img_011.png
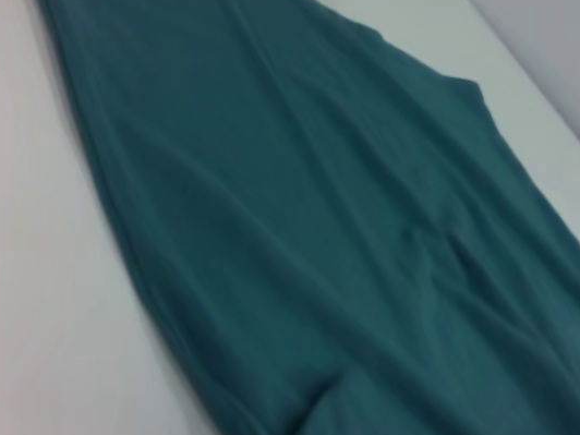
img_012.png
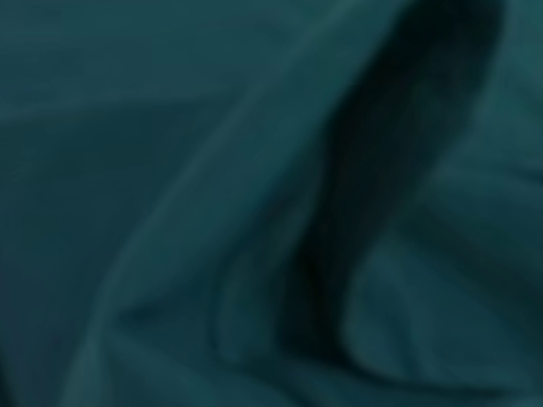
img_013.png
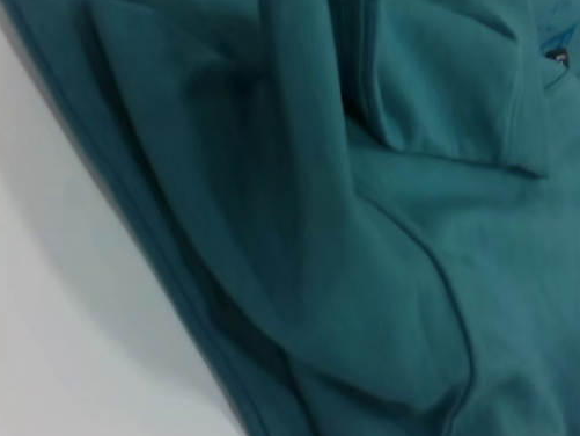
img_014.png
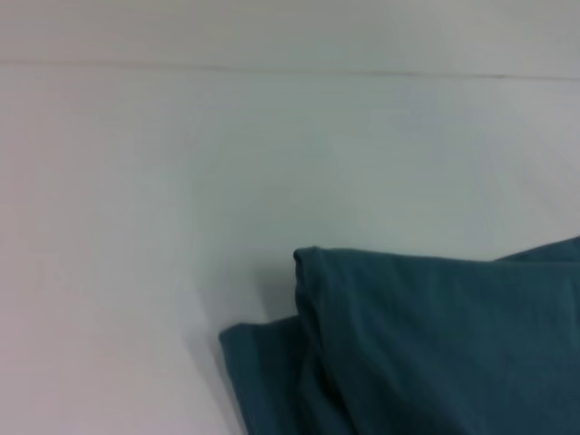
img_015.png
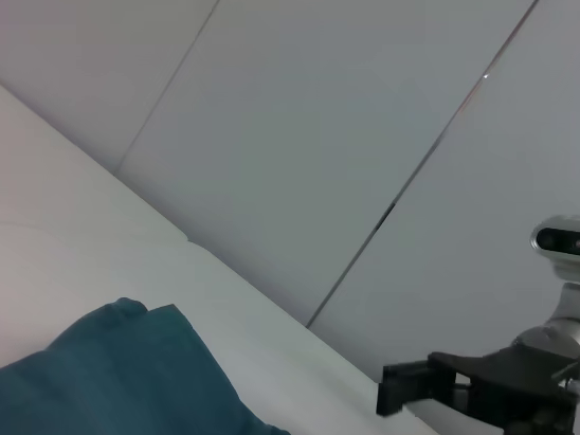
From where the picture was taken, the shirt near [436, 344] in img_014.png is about 0.272 m away.
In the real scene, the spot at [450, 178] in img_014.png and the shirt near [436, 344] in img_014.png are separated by 0.156 m, point to point.
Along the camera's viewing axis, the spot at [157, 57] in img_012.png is 0.365 m out.
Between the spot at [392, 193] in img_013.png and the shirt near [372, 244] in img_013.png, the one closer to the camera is the shirt near [372, 244] in img_013.png.
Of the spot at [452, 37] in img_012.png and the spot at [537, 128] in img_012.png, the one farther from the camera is the spot at [537, 128] in img_012.png.
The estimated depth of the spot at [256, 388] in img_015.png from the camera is 0.575 m.
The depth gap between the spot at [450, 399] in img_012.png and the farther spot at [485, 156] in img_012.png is 0.084 m.
